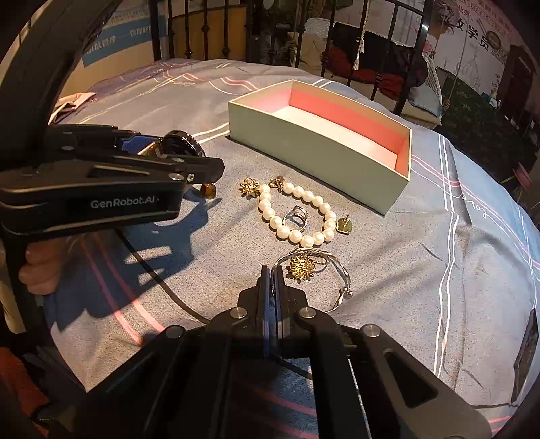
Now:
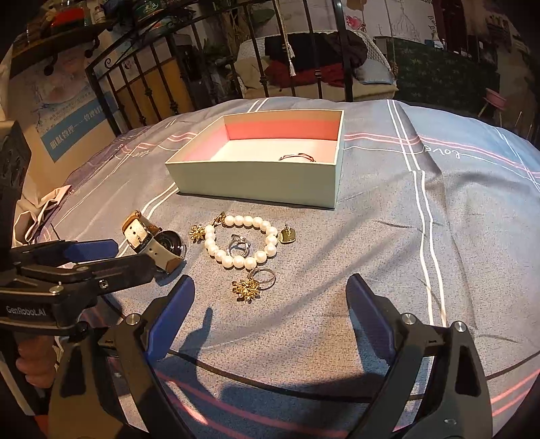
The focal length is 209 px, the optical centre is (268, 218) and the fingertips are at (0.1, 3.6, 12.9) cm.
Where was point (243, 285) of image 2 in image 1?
[298, 262]
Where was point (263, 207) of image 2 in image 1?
[321, 188]
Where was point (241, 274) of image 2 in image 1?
[294, 249]
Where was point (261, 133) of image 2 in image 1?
[325, 113]
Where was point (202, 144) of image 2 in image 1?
[266, 98]
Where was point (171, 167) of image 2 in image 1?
[233, 108]
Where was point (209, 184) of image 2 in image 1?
[270, 141]
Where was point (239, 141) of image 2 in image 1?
[300, 111]
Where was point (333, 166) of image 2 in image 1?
[406, 180]
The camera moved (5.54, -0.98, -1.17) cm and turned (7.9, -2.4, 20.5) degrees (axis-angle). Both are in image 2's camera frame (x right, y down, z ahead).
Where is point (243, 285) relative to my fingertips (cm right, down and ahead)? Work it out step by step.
Same point in image 1: (298, 262)
Lens distortion: small
Without the rotation = (298, 262) rotated by (-7.9, 2.4, -20.5) degrees = (327, 277)
Disparity in x = 327 - 243 = 84 px
Pixels from centre = 327 - 268 = 59 px
Depth = (focal length × move right - pixels from centre × move ahead) / disparity = (209 × 5.54 - 59 × (-1.17)) / 84 = (1157.86 - (-69.03)) / 84 = 1226.89 / 84 = 14.6 cm
Right of the camera ≈ -1.8 cm
Down from the camera ≈ 4.9 cm
From the fingertips = (right, down, depth) - fingertips = (-1.8, 4.9, 14.6) - (0.1, 3.6, 12.9) = (-1.9, 1.3, 1.7) cm
Between the fingers? maybe
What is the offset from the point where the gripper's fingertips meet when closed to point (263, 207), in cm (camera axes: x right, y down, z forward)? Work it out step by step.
Same point in image 1: (321, 188)
Lens distortion: small
Without the rotation = (321, 188) rotated by (-7.9, 2.4, -20.5) degrees = (321, 198)
Disparity in x = 321 - 263 = 58 px
Pixels from centre = 321 - 268 = 53 px
Depth = (focal length × move right - pixels from centre × move ahead) / disparity = (209 × 5.54 - 53 × (-1.17)) / 58 = (1157.86 - (-62.01)) / 58 = 1219.87 / 58 = 21.0 cm
Right of the camera = (x - centre x) × depth / focal length = (263 - 268) × 21.0 / 209 = -0.5 cm
Down from the camera = (y - centre y) × depth / focal length = (207 - 218) × 21.0 / 209 = -1.1 cm
From the fingertips = (right, down, depth) - fingertips = (-0.5, -1.1, 21.0) - (0.1, 3.6, 12.9) = (-0.6, -4.7, 8.1) cm
Between the fingers? no
